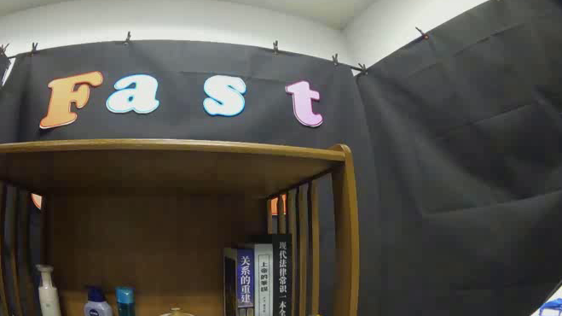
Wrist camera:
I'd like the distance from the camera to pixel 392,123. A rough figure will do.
138 centimeters.
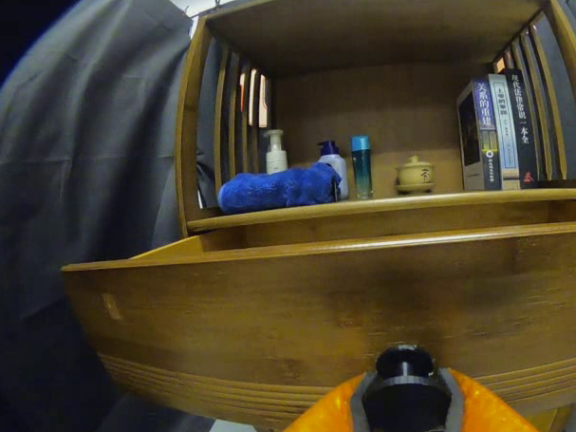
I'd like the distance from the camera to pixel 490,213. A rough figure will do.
32 centimeters.
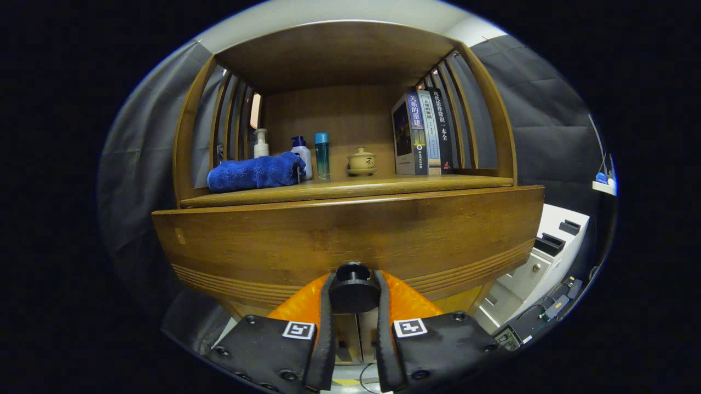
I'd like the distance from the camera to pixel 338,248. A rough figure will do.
15 centimeters.
